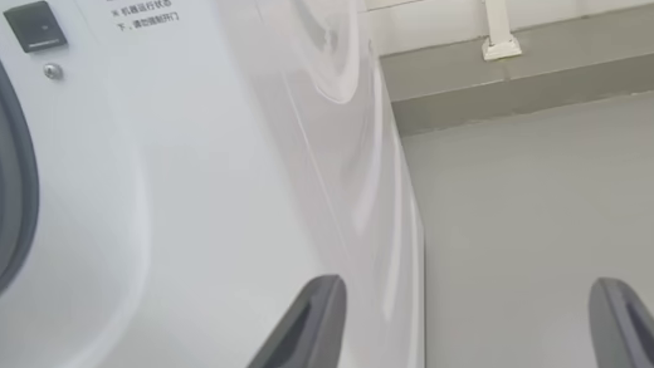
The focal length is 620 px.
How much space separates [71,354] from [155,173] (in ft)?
0.595

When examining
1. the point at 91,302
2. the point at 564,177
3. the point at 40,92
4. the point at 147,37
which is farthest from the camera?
the point at 564,177

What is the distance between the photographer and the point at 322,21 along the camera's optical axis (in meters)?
0.493

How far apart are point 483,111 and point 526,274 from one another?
47.1 cm

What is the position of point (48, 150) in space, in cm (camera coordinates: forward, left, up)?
(37.7, 15.0, 1.7)

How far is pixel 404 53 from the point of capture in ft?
4.429

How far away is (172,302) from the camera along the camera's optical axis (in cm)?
39.8

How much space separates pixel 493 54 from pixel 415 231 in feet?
1.787

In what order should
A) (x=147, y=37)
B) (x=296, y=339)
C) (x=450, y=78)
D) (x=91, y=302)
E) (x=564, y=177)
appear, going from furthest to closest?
1. (x=450, y=78)
2. (x=564, y=177)
3. (x=91, y=302)
4. (x=147, y=37)
5. (x=296, y=339)

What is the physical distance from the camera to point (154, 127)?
1.111 feet

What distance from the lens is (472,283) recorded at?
0.773 meters

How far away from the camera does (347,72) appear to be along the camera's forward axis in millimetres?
554

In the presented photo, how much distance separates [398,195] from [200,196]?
37.7 centimetres

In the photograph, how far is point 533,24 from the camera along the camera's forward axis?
1308mm

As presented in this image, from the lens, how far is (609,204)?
82.3 cm

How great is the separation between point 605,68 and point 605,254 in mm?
470

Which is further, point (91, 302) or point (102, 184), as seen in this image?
point (91, 302)

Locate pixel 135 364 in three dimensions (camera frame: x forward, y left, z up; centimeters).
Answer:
(43.1, 12.5, -12.1)

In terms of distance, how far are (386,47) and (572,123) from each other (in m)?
0.451

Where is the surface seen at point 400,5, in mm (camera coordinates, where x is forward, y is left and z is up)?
(1295, -152, 363)

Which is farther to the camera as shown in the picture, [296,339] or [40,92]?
[40,92]

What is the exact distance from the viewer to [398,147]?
2.556ft

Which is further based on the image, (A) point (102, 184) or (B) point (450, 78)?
(B) point (450, 78)
